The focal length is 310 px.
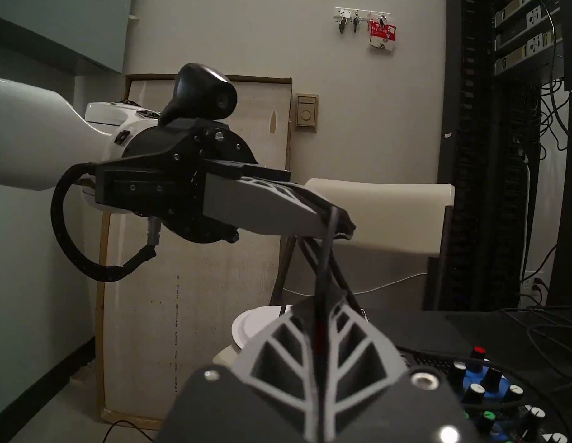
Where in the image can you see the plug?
[319, 340]

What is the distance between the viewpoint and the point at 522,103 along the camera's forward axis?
3.174ft

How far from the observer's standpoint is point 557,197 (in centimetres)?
108.7

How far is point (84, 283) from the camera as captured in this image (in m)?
1.278

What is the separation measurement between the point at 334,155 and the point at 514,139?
67.0cm

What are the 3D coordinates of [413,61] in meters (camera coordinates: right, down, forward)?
(0.486, -0.625, 1.097)

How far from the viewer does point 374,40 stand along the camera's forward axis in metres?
1.081

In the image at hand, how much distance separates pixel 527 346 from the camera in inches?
11.56

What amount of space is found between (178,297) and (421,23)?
1.360 meters

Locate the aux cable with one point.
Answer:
[326, 268]

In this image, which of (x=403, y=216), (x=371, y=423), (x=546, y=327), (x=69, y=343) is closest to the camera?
(x=371, y=423)

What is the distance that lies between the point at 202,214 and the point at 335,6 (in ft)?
4.047

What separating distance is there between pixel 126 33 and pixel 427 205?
1285mm

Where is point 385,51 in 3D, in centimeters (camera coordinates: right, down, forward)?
(37.0, -65.5, 109.8)

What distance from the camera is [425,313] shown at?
1.304 feet

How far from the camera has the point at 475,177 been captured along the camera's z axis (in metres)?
0.994

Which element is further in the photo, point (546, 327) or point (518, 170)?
point (518, 170)

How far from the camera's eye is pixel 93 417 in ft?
3.117

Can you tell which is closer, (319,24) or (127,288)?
(127,288)
